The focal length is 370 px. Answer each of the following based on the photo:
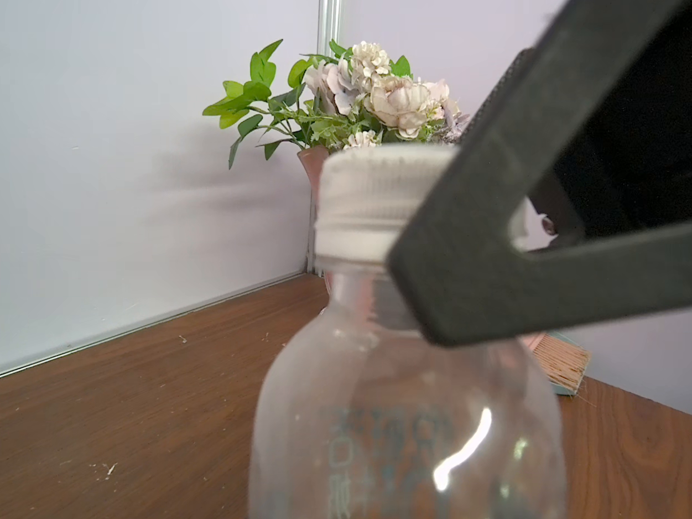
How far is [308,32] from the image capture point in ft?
2.056

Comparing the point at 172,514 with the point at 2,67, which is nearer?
the point at 172,514

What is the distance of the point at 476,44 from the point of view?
53.1 cm

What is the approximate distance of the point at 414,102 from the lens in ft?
1.196

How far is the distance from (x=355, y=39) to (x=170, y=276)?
0.461 m

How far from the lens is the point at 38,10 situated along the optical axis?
1.225ft

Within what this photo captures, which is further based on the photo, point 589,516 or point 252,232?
point 252,232

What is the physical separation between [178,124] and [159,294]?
0.697 ft

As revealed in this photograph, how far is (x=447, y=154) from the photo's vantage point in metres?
0.066

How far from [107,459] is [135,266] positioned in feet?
0.820

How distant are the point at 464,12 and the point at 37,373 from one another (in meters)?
0.663

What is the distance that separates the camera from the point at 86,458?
302 millimetres

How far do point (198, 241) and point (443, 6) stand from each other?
472 mm

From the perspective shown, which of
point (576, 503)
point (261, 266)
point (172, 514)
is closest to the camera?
point (172, 514)

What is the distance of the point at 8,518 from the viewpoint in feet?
0.835

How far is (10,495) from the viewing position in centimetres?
27.0

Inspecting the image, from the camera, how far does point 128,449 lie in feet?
1.030

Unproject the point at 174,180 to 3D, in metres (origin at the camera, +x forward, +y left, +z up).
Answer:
(0.508, 0.223, 0.094)

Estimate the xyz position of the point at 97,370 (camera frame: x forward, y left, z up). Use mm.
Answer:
(405, 265, -112)

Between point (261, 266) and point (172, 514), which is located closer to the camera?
point (172, 514)

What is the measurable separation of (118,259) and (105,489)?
0.896 ft

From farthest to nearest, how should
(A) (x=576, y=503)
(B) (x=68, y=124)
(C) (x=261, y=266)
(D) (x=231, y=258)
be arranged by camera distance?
(C) (x=261, y=266), (D) (x=231, y=258), (B) (x=68, y=124), (A) (x=576, y=503)

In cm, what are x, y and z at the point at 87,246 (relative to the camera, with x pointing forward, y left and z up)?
(44.6, 29.5, 1.2)
